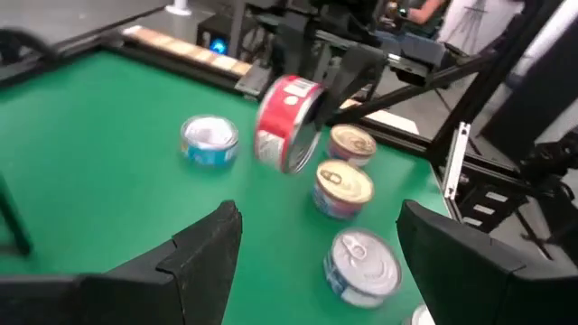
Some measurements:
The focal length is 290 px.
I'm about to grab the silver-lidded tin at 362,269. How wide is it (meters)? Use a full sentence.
The estimated width of the silver-lidded tin at 362,269 is 0.079 metres.
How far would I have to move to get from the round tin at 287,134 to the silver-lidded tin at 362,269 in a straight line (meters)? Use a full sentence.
The Euclidean distance from the round tin at 287,134 to the silver-lidded tin at 362,269 measures 0.192 metres.
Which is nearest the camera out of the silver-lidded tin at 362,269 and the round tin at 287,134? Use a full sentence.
Of the silver-lidded tin at 362,269 and the round tin at 287,134, nearest the camera position is the round tin.
